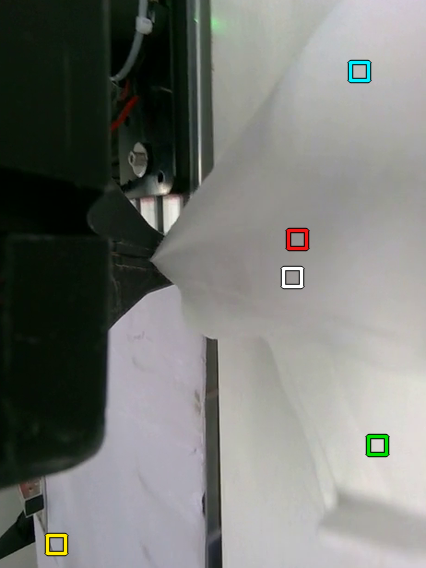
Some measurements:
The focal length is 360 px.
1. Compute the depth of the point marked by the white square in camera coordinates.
~14.6 cm
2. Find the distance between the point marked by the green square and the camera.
~12.3 cm
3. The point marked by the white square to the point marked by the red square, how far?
~1.5 cm
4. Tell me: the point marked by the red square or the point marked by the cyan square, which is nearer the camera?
the point marked by the cyan square
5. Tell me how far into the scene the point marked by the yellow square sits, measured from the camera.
~60.5 cm
